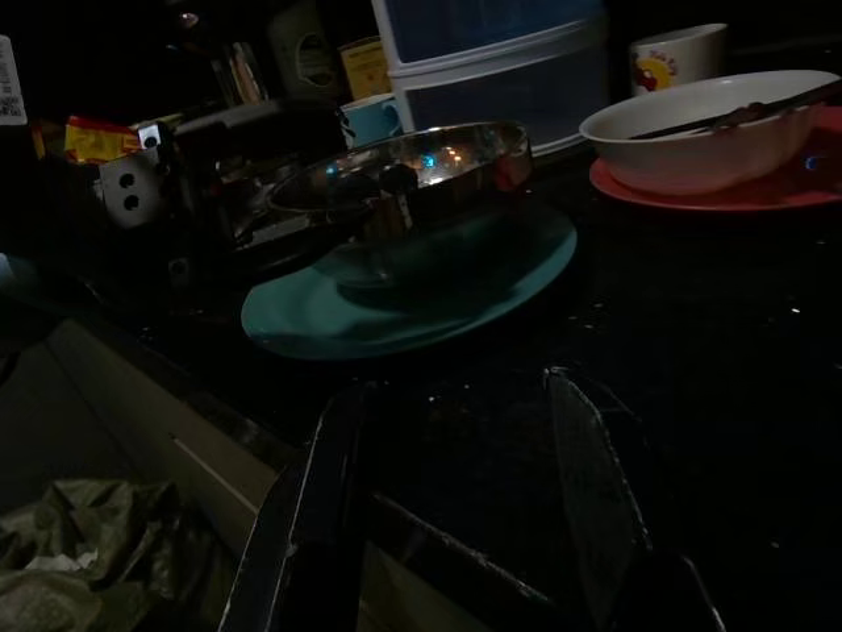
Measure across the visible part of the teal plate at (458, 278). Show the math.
Real size ≈ 18.5 cm
Edges: (254, 341), (575, 243)
Size in pixels = √((575 - 254)² + (341 - 243)²) = 336 px
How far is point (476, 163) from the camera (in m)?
0.363
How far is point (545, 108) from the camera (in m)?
0.497
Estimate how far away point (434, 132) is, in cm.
38.0
